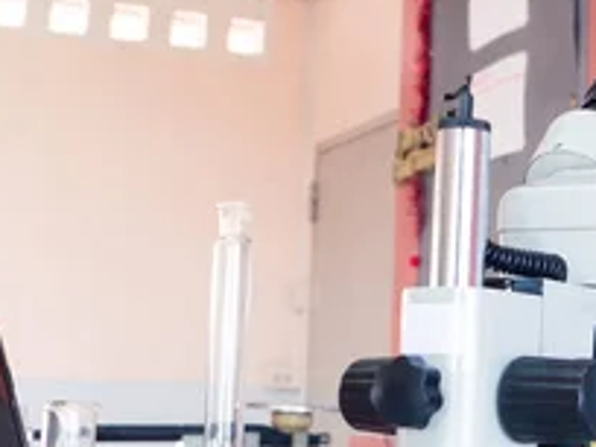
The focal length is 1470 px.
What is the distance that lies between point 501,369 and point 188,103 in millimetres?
4668

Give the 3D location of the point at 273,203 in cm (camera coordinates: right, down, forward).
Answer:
(-9, -8, 551)

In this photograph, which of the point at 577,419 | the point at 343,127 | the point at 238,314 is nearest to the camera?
the point at 577,419

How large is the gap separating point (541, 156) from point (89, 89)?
4456 mm

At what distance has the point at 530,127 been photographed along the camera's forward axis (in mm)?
3227

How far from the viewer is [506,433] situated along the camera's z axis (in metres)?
0.85

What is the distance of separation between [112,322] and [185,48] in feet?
3.38

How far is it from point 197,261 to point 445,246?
14.9 ft

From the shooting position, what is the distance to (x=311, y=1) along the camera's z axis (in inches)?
220

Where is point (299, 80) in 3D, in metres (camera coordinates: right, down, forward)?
(0.01, -0.54, 5.58)

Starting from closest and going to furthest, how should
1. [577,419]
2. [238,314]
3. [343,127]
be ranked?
[577,419]
[238,314]
[343,127]

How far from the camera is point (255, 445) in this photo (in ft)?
5.94

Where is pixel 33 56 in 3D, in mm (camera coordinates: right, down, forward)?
(-928, -588, 5297)

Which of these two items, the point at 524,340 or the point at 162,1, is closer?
the point at 524,340

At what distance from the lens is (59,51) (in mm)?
5318

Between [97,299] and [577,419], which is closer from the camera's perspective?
[577,419]

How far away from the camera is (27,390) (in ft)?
17.0

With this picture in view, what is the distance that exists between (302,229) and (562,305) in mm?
4588

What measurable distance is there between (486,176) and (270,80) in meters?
4.74

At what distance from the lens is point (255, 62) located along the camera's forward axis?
5.53 metres

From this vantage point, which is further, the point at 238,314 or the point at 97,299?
the point at 97,299

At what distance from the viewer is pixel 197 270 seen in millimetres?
5383

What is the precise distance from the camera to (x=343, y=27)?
5.21 meters
